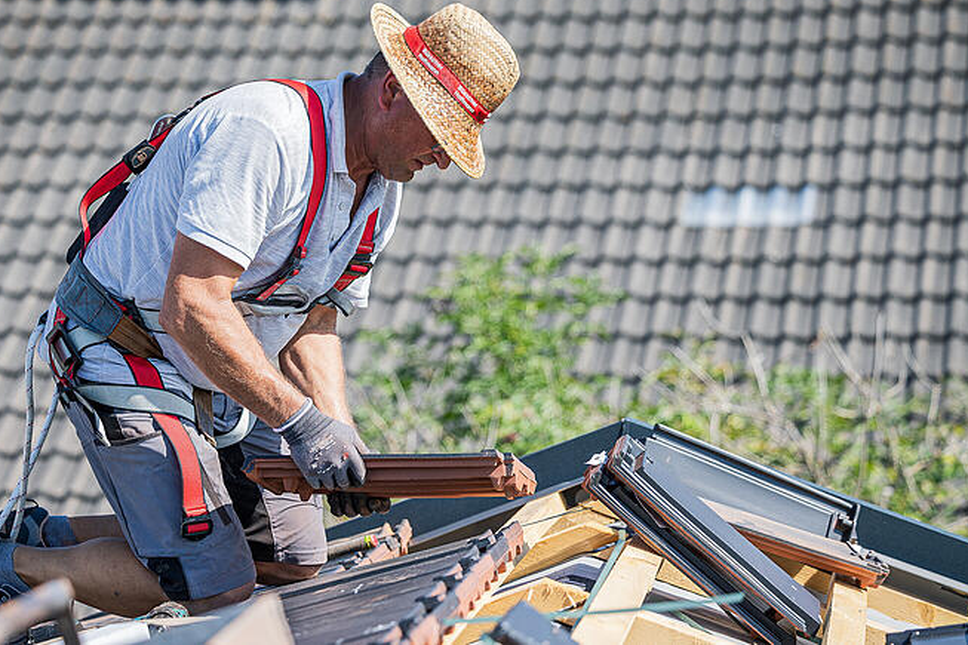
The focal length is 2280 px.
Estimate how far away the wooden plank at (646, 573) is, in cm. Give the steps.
Edges: (600, 589), (704, 591)
True span ≈ 22.1 cm
Apparent span = sqrt((704 - 600)^2 + (591 - 589)^2) = 104 px
Distance = focal length * true span / apparent span = 2280 * 22.1 / 104 = 484.5 cm
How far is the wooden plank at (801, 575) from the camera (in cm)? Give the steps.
Edges: (768, 554), (825, 599)
True span ≈ 15.8 cm
Apparent span = sqrt((825 - 768)^2 + (599 - 554)^2) = 73 px
Distance = focal length * true span / apparent span = 2280 * 15.8 / 73 = 493.5 cm
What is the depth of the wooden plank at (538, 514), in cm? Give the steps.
Edges: (522, 530), (561, 496)
True span ≈ 11.6 cm
Apparent span = sqrt((561 - 522)^2 + (530 - 496)^2) = 52 px
Distance = focal length * true span / apparent span = 2280 * 11.6 / 52 = 508.6 cm
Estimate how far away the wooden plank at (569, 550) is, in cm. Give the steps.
Edges: (507, 577), (617, 536)
True span ≈ 25.4 cm
Apparent span = sqrt((617 - 507)^2 + (577 - 536)^2) = 117 px
Distance = focal length * true span / apparent span = 2280 * 25.4 / 117 = 495.0 cm
